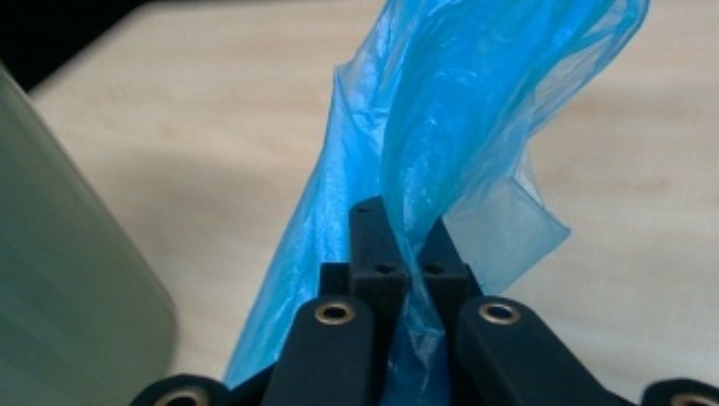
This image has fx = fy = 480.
Looking through the camera, pixel (51, 358) is about 193mm away.
Looking through the camera, pixel (444, 124) is about 116mm away.
Looking through the camera, pixel (210, 199) is about 365mm away.
Looking through the camera, pixel (58, 338) is about 195mm away.
Looking through the camera, pixel (188, 385) is about 59mm away.
Looking through the camera, pixel (695, 219) is about 246mm away.
